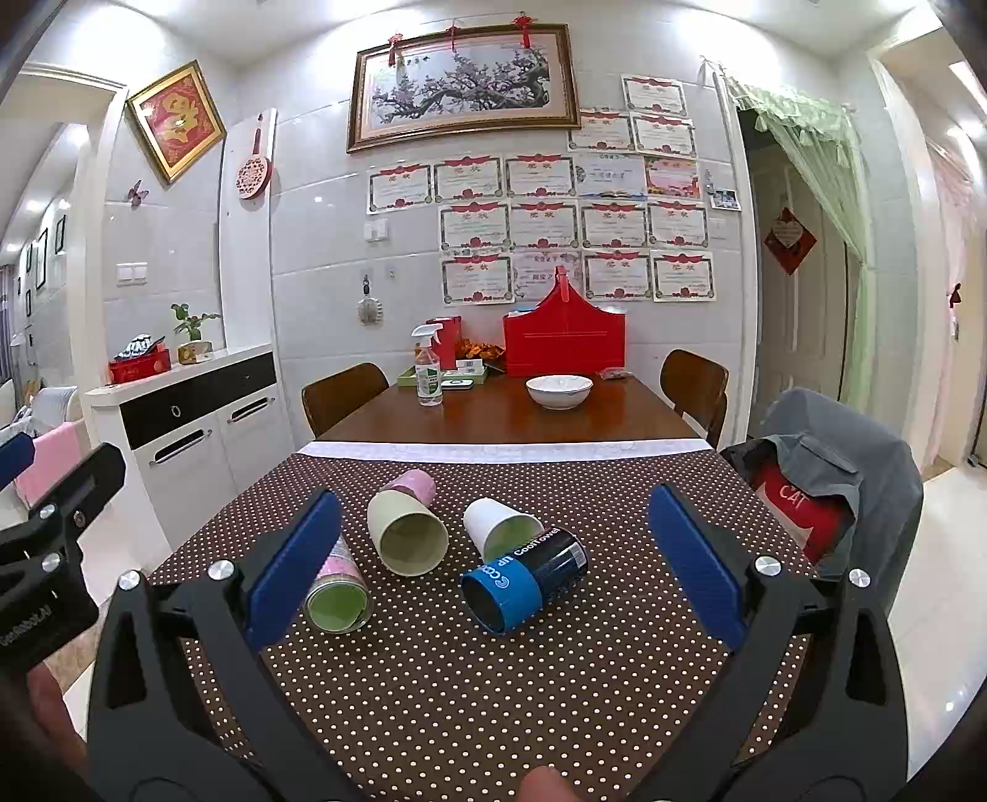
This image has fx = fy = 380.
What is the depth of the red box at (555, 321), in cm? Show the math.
Actual span ≈ 42.6 cm
Edge pixels: (503, 322), (625, 321)
Apparent span = √((625 − 503)² + (322 − 321)²) = 122 px
Depth = focal length × actual span / apparent span = 380 × 42.6 / 122 = 132.7 cm
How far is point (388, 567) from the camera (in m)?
0.365
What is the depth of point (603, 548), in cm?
41.5
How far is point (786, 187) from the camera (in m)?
1.604
